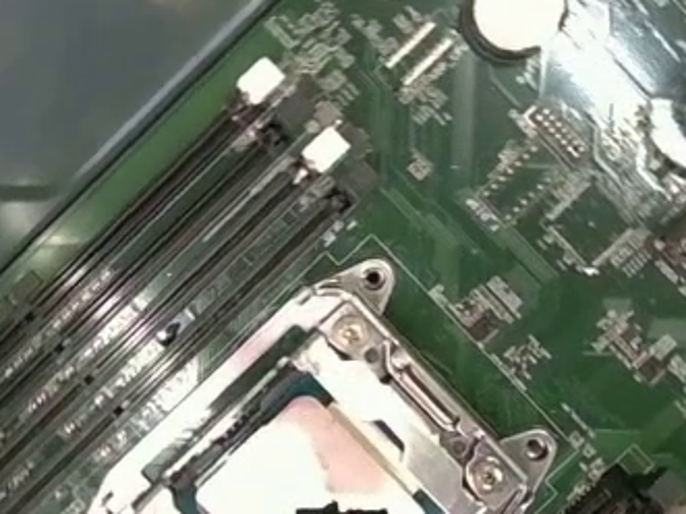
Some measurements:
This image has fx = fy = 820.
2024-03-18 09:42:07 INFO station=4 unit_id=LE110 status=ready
Find the depth of the cpu at (x=293, y=473). Report lengths in millimeters.
around 192mm
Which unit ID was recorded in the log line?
LE110
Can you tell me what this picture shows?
A close view of a green computer motherboard with a processor held in a metal frame, a row of long memory slots beside it and many small electronic components.
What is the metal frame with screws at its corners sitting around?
a computer processor
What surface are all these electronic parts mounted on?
a green circuit board
